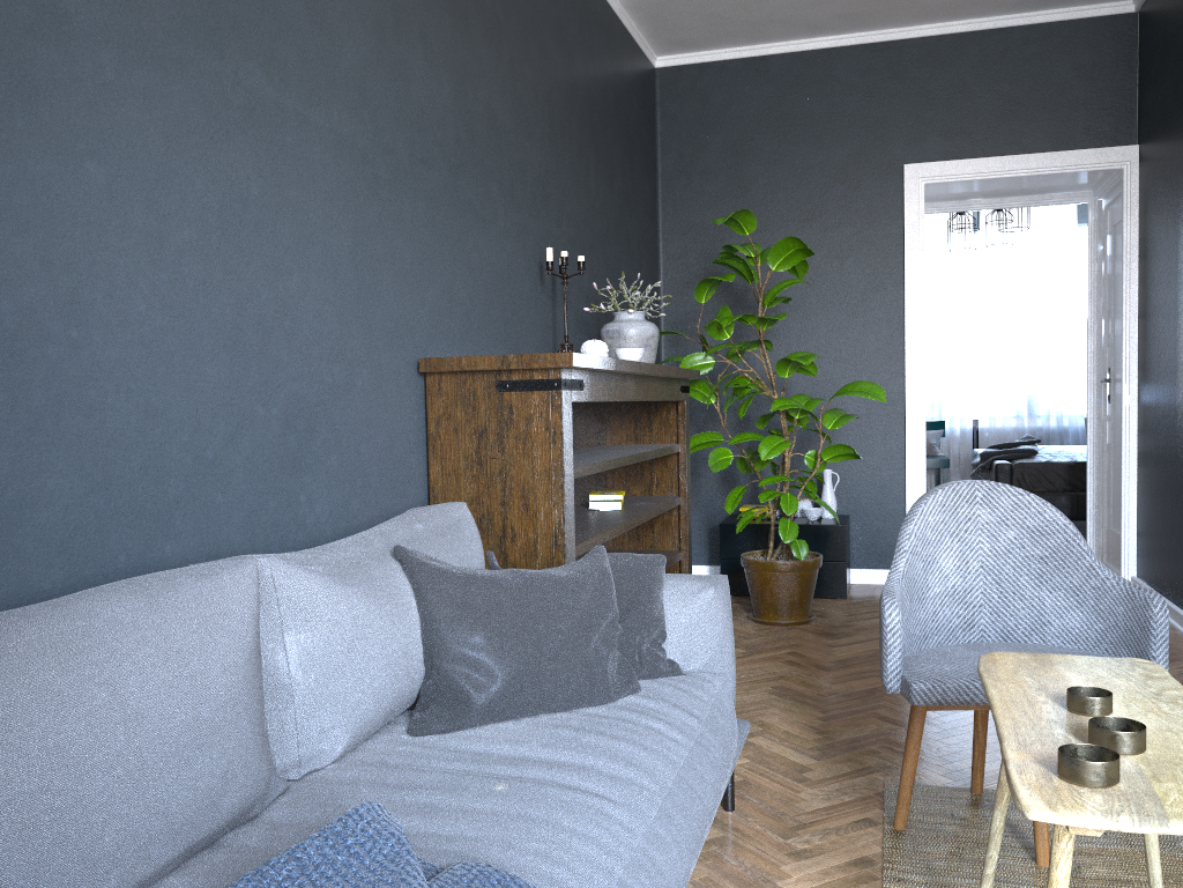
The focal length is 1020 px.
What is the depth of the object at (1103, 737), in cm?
141.3
